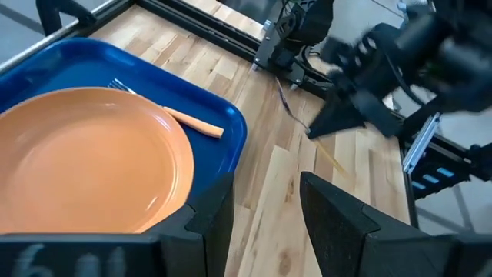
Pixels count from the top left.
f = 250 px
Input: is the claw on the left of the fork at pixel <205, 128>? Reply YES or NO.
Output: NO
Input: With respect to the plate at pixel <96, 158>, is the fork at pixel <205, 128> on the right or the left as seen in the photo?
Output: right
